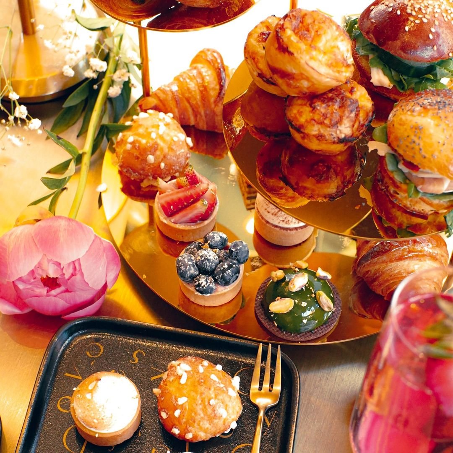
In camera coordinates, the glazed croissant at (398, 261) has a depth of 0.579 m.
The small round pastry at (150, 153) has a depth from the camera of 0.638 m.
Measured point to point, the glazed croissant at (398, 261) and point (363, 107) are 0.112 m apart.
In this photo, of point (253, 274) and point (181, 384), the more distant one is point (253, 274).
